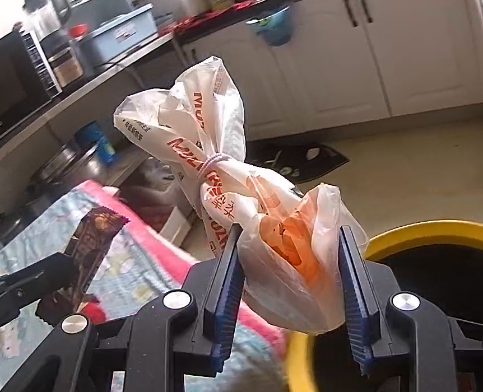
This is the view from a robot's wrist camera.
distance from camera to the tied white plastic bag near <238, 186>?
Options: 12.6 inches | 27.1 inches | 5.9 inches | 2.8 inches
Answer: 5.9 inches
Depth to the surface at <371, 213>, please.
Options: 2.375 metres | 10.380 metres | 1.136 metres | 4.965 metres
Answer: 1.136 metres
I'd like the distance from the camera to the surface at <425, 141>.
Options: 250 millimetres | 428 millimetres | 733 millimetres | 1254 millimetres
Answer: 1254 millimetres
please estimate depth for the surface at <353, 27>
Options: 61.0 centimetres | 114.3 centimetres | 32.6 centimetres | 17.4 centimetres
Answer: 114.3 centimetres
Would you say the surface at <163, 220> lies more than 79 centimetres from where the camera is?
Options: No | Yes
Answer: Yes
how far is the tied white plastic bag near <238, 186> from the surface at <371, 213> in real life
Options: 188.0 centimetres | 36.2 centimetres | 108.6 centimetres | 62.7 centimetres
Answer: 108.6 centimetres
